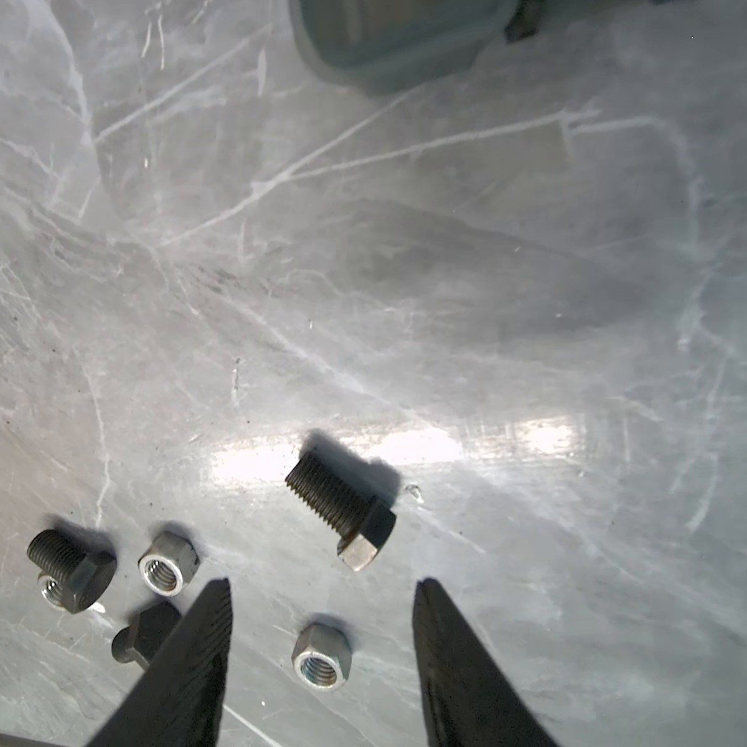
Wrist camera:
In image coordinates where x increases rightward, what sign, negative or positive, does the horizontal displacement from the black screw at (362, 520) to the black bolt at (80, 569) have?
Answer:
negative
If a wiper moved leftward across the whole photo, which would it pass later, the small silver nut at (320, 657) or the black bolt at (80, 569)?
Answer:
the black bolt
